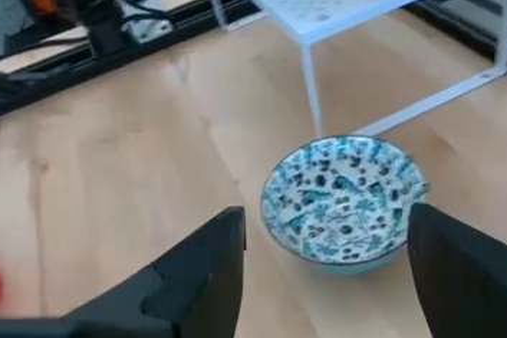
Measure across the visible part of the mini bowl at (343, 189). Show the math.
Actual size ≈ 10.6 cm
Edges: (308, 260), (376, 138)
Size in pixels = sqrt((376 - 308)^2 + (260 - 138)^2) = 140 px
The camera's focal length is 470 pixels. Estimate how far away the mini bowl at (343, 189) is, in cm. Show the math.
Depth = focal length * actual size / size in pixels = 470 * 10.6 / 140 = 35.6 cm
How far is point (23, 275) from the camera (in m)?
0.411
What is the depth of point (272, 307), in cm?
34.1
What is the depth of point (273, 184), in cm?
35.9
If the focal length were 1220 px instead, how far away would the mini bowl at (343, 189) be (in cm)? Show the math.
Depth = focal length * actual size / size in pixels = 1220 * 10.6 / 140 = 92.4 cm
